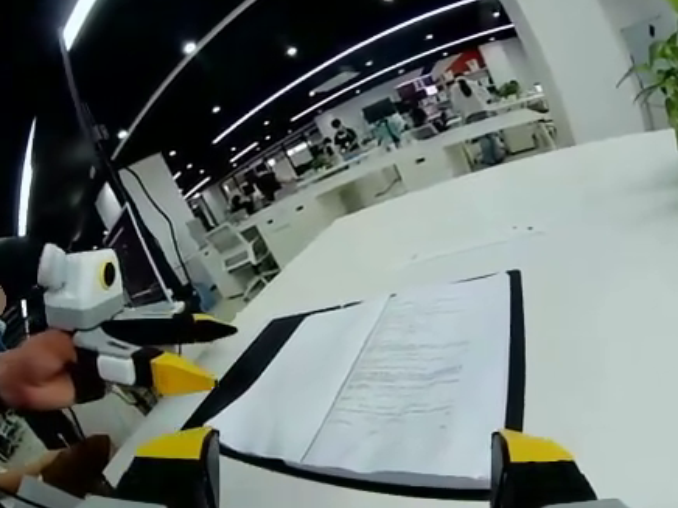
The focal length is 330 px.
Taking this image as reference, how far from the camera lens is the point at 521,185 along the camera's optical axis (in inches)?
28.42

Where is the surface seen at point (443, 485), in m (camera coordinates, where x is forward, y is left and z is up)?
(0.192, -0.079, -0.171)

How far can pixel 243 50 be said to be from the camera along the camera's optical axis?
12.187 feet

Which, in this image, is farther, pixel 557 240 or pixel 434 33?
pixel 434 33

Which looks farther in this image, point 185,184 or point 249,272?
point 185,184

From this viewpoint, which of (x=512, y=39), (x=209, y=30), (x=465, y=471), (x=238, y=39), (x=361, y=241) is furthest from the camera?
(x=512, y=39)

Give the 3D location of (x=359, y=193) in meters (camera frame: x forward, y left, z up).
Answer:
(3.801, -0.241, 0.712)

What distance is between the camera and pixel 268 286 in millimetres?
934

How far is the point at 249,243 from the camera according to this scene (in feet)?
11.062

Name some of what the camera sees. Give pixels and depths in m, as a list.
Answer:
- folder [383,367]: 0.354 m

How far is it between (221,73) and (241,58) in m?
0.357

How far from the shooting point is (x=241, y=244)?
339.6 cm

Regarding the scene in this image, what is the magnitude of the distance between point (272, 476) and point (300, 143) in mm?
6161

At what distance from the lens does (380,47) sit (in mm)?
5645

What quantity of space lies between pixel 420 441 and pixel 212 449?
211 millimetres

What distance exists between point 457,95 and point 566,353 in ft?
15.186

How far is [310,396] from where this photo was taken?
37.0 cm

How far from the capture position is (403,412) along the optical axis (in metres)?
0.277
